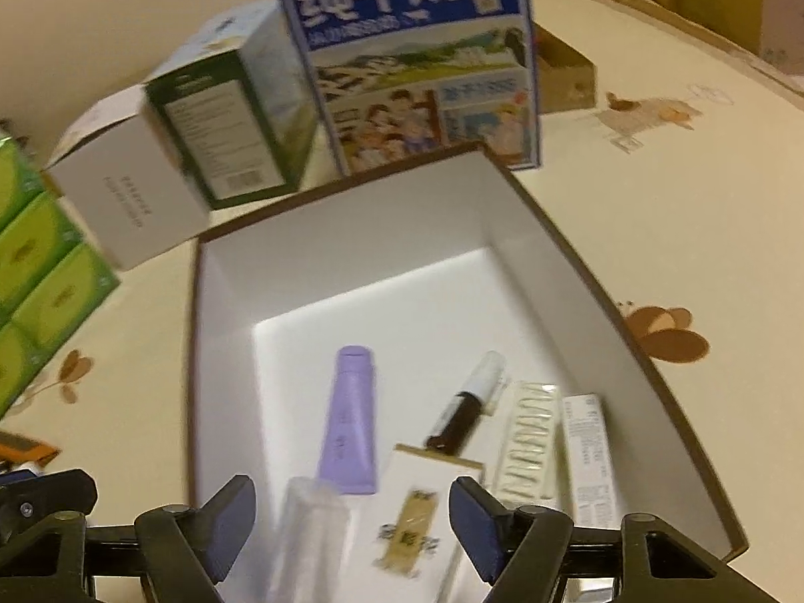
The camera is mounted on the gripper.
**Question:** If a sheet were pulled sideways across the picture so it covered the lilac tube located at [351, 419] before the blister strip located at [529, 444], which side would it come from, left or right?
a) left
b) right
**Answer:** a)

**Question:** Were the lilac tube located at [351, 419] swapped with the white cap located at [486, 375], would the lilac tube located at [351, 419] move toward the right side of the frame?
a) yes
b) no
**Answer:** a)

